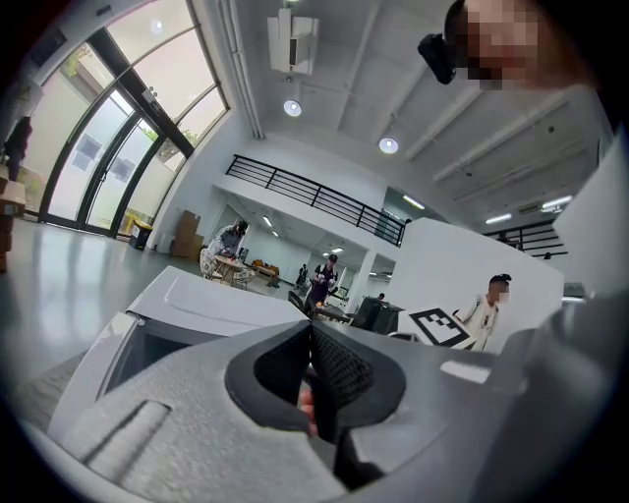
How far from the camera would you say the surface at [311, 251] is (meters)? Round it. 5.4 meters
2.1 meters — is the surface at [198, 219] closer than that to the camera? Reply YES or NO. NO
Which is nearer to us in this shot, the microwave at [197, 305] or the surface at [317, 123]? the microwave at [197, 305]
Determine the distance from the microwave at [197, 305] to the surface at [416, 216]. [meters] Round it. 5.6 meters
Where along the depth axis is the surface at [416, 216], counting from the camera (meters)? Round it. 4.3 meters
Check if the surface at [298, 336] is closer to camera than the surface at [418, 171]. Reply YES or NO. YES
